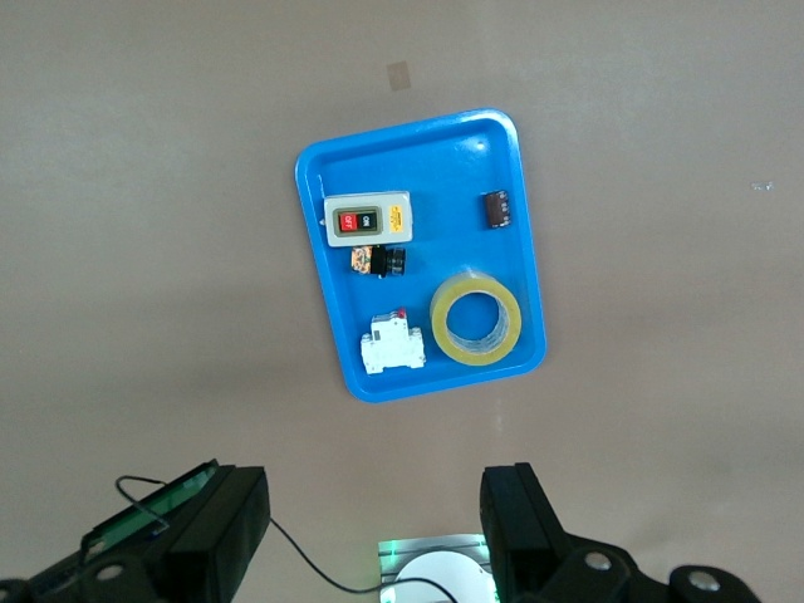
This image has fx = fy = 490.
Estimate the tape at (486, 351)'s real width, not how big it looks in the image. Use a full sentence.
The span of the tape at (486, 351) from edge to edge is 0.119 meters.
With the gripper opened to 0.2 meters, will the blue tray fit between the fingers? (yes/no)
No
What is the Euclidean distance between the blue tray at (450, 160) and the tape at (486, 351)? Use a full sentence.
Measured in 3D, the distance from the blue tray at (450, 160) to the tape at (486, 351) is 0.239 meters.
